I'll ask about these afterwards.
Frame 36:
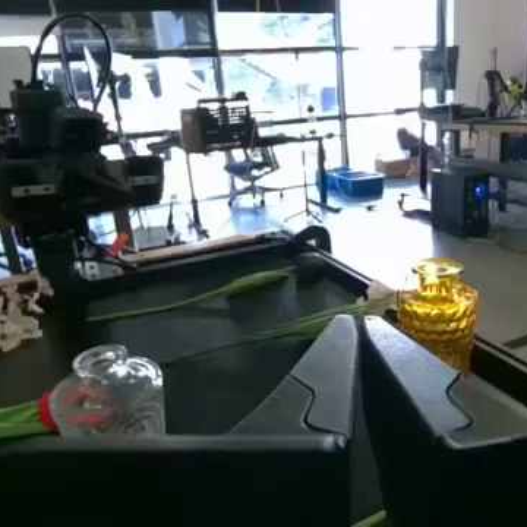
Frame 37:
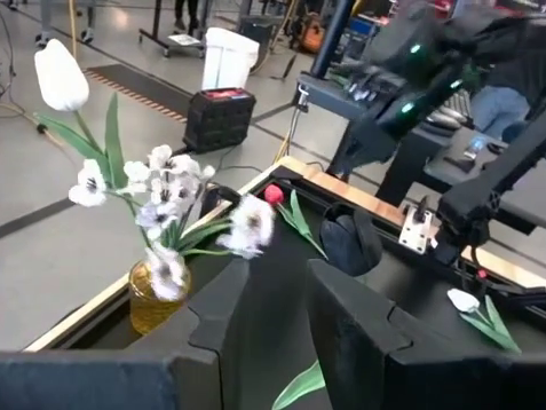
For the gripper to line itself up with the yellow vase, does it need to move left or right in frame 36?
right
